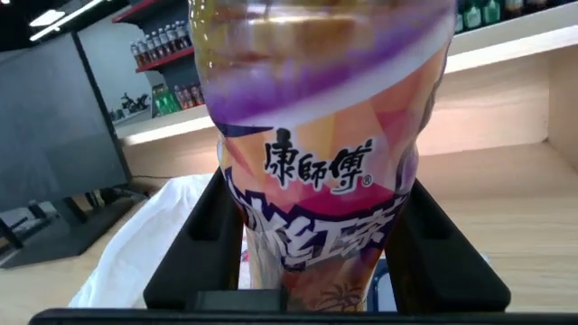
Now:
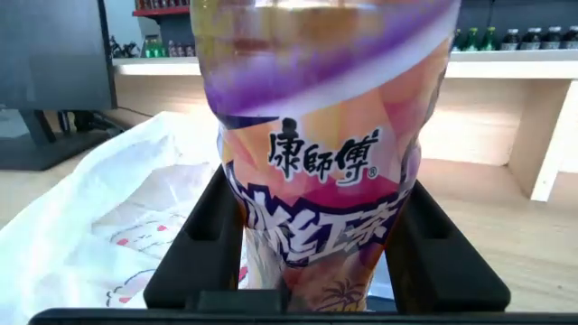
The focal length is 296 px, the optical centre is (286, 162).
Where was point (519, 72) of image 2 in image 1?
[532, 46]
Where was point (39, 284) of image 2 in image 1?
out of view
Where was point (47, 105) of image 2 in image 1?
[70, 192]
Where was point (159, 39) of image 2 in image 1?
[165, 87]
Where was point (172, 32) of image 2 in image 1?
[176, 78]
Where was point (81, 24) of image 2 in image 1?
[82, 110]
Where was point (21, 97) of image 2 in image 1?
[46, 189]
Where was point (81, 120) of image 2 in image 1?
[106, 192]
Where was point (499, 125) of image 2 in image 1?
[524, 101]
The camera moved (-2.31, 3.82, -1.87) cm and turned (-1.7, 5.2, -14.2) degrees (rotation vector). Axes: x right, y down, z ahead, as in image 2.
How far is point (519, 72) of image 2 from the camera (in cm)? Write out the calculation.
Match in image 1: (532, 46)
Lens distortion: small
Corrected for the turn = (532, 46) rotated by (1.7, -5.2, 14.2) degrees = (512, 102)
Shift in y = 102 − 72 = 30 px
Pixels from centre = 102 − 162 = -60 px
Depth = (focal length × move down − pixels from centre × move ahead) ÷ shift = (296 × 3.82 − (-60) × (-1.87)) ÷ 30 = (1130.72 − 112.2) ÷ 30 = 1018.52 ÷ 30 = 34.0 cm
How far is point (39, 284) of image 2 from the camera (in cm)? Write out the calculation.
Match in image 1: out of view, so can't triangulate
Estimated depth ≈ 25.5 cm
